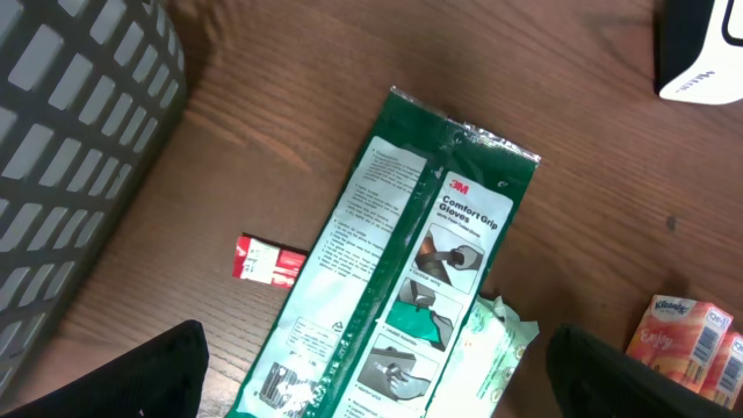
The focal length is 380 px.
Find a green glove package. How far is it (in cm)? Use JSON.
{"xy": [354, 354], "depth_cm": 28.4}
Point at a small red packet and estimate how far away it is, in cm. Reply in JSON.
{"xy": [269, 261], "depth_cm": 30.4}
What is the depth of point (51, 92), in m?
0.159
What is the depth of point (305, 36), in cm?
33.6
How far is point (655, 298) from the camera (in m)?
0.340
